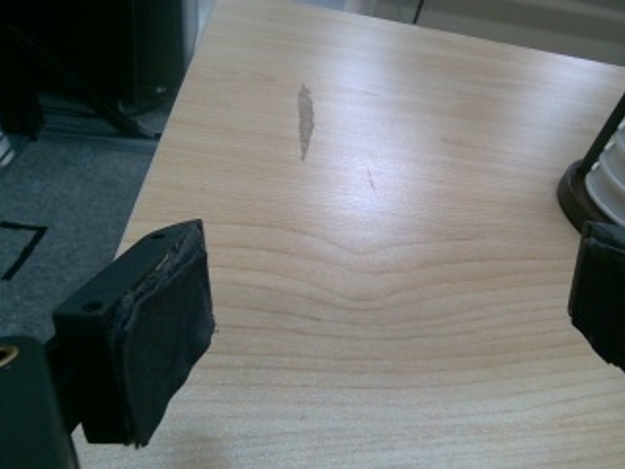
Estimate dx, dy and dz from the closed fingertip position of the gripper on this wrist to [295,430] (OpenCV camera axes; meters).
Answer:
(-0.024, 0.050, 0.012)

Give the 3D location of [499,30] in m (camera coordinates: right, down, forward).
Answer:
(0.676, -0.741, 1.478)

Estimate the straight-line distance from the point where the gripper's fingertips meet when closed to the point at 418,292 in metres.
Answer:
0.063

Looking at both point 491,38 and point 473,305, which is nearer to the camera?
point 473,305

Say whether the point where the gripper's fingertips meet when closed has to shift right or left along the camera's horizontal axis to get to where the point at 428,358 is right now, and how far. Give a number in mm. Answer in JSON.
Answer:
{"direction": "right", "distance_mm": 22}

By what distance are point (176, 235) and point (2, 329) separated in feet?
3.429

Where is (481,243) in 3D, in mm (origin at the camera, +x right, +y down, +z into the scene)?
(81, 4, 197)

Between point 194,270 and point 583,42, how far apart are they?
1897 millimetres

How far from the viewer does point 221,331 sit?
145mm

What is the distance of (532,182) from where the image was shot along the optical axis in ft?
0.803

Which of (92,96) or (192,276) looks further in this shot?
(92,96)

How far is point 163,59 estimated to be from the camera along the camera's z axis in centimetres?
148.4

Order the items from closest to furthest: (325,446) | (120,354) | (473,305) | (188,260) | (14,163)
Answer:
1. (120,354)
2. (188,260)
3. (325,446)
4. (473,305)
5. (14,163)

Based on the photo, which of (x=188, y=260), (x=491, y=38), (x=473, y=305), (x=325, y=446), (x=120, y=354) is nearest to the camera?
(x=120, y=354)

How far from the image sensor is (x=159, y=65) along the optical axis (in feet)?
4.895

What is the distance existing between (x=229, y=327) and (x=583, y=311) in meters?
0.106

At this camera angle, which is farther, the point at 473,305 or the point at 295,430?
the point at 473,305

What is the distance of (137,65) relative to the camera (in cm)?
144.1

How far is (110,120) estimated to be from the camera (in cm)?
142.2

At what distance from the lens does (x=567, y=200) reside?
22.4cm

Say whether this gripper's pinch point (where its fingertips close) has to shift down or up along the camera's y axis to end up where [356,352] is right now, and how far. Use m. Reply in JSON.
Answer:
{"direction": "down", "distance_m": 0.033}

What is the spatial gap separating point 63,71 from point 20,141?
0.865ft

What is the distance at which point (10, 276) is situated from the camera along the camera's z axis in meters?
1.015

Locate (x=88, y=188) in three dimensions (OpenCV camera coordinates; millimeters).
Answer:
(-634, -131, 1261)

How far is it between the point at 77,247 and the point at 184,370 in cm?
115.6

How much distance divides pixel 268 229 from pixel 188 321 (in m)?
0.097

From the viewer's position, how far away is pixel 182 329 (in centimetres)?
8.5
